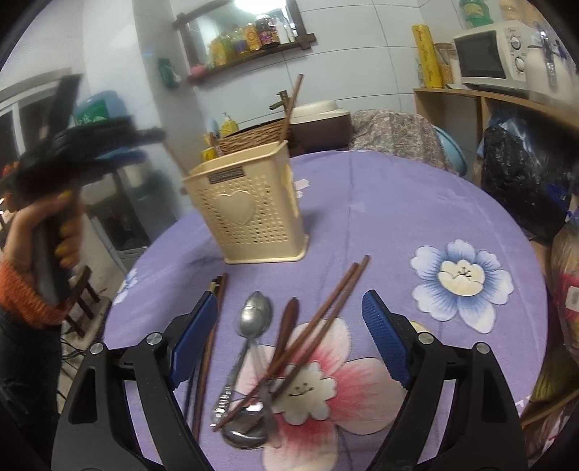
Question: The spot at (x=373, y=362) and the spot at (x=357, y=216): distance (mm)?
Answer: Approximately 247 mm

Question: The spot at (x=179, y=126) and the spot at (x=430, y=199): distance (mm)?
Answer: Approximately 1171 mm

Question: The spot at (x=257, y=418) and the spot at (x=381, y=65): distance (mm)?
Answer: Approximately 1426 mm

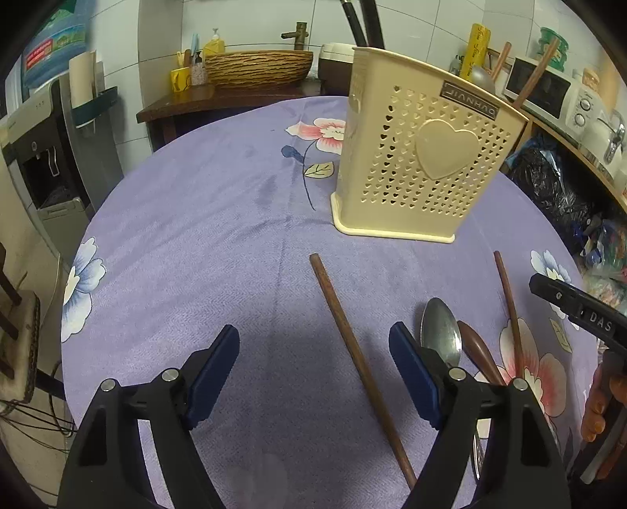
Question: The spot at (x=307, y=419) and the spot at (x=410, y=214): distance (mm)?
Answer: Approximately 179 mm

Question: The spot at (x=272, y=358) and the spot at (x=239, y=231): distance (mm)?
Answer: Approximately 110 mm

Question: The spot at (x=274, y=387) and the spot at (x=402, y=90): distance (mm)?
Answer: Approximately 193 mm

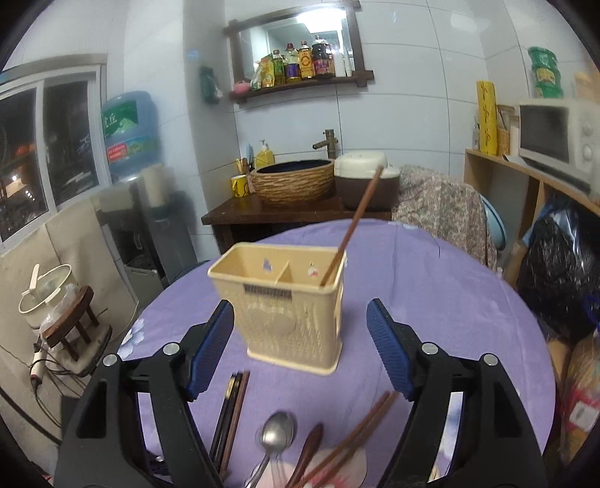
Question: The spot at (x=460, y=300) and the spot at (x=438, y=174): distance (mm)?
Answer: Approximately 580 mm

Question: The spot at (x=302, y=128) and the spot at (x=253, y=392): distance (mm)?
Answer: Approximately 1182 mm

Question: The spot at (x=166, y=175) and the spot at (x=456, y=261): distance (mm)?
Answer: Approximately 1154 mm

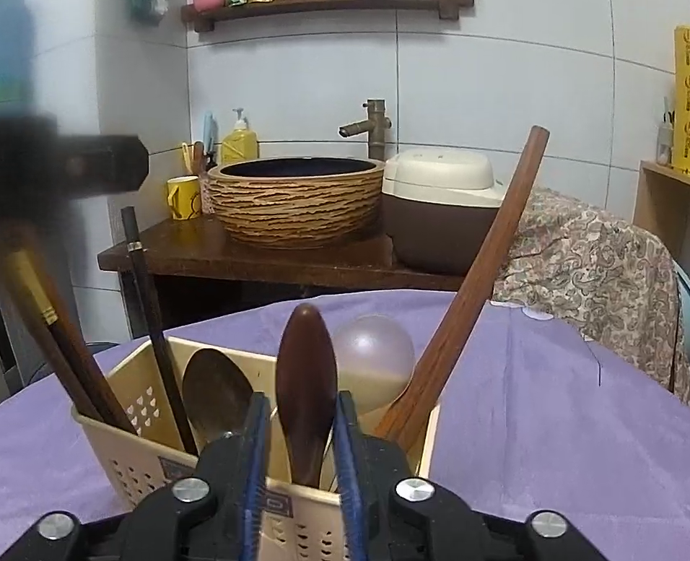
Question: The spot at (x=239, y=164) and the spot at (x=195, y=517): distance (mm)?
Answer: Approximately 1008 mm

Question: The spot at (x=288, y=236) and the spot at (x=603, y=79): distance (mm)?
Answer: Approximately 925 mm

Question: The spot at (x=8, y=55) and the spot at (x=420, y=498): distance (mm)?
Answer: Approximately 1078 mm

